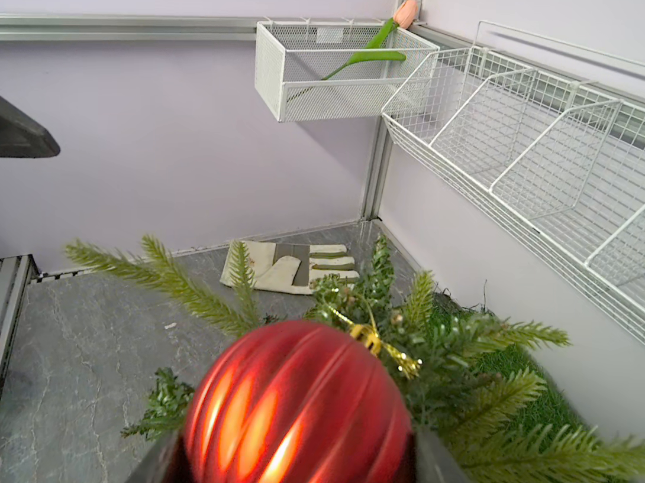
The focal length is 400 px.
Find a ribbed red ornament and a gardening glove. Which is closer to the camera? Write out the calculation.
Ribbed red ornament: at (297, 424), depth: about 7.7 cm
Gardening glove: at (273, 259), depth: about 78.3 cm
Comparison: 7.7 < 78.3
Closer: ribbed red ornament
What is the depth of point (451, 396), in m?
0.195
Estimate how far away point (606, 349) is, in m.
0.474
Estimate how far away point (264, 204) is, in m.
0.847
